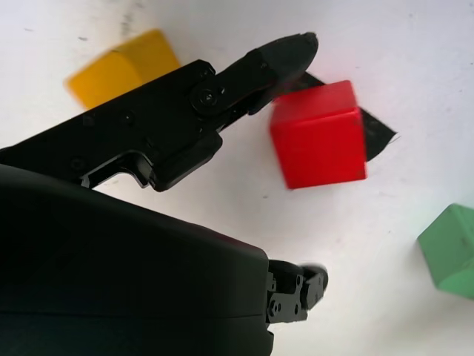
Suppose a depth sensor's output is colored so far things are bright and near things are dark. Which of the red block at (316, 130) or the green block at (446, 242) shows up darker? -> the red block
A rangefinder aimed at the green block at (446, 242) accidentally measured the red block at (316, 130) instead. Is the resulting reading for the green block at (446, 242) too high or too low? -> too low
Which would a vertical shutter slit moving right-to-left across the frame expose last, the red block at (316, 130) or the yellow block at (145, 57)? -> the yellow block
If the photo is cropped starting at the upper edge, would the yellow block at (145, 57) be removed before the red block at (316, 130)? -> yes
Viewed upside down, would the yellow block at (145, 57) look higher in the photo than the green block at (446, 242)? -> no
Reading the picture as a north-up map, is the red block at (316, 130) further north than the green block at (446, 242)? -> yes
